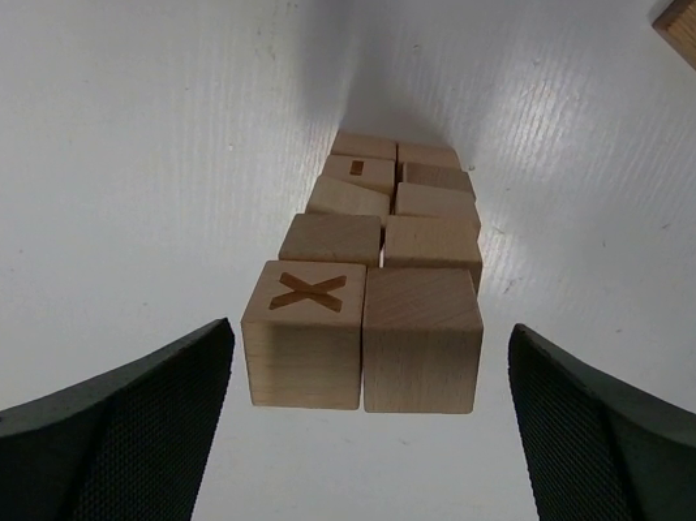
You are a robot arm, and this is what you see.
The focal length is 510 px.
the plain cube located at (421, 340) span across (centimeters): 3
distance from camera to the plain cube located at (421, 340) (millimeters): 129
